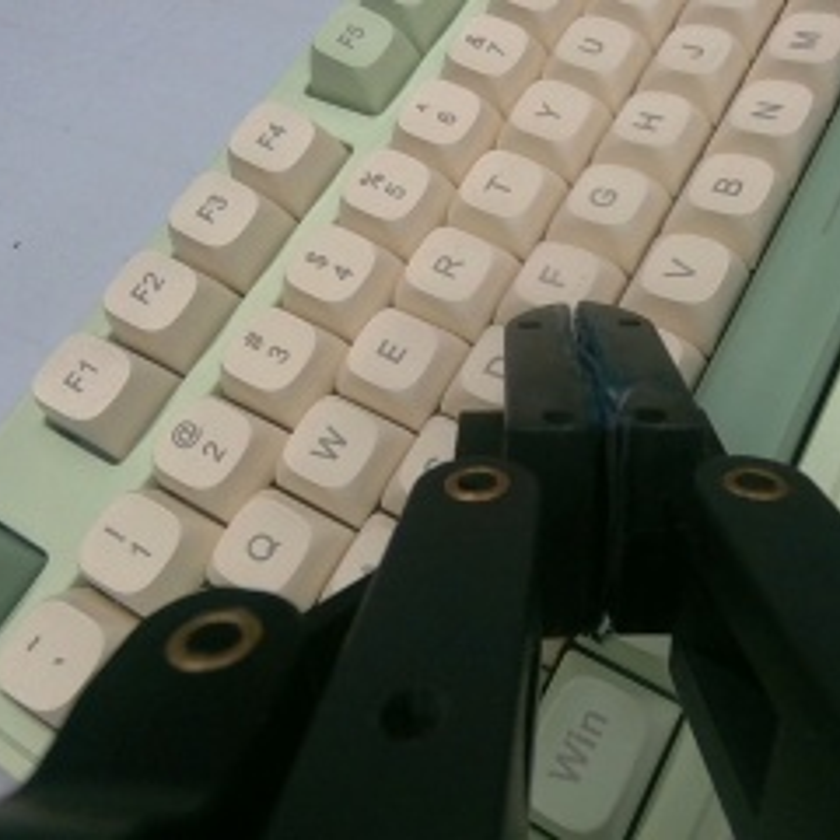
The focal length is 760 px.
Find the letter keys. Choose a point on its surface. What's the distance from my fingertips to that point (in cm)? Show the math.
Where the fingertips would meet: pixel (566, 387), depth: about 10.8 cm
Letter keys: pixel (407, 358), depth: about 12.7 cm
Forward = object depth - fingertip depth = 12.7 - 10.8 = 1.9 cm
Right of the fingertips: about -2.6 cm
Down from the fingertips: about -0.6 cm
Straight-line distance = sqrt(forward^2 + right^2 + down^2) = sqrt(1.9^2 + (-2.6)^2 + (-0.6)^2) = 3.3 cm
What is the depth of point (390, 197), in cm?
13.8
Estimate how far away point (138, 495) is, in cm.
12.0
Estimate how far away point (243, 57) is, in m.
0.222
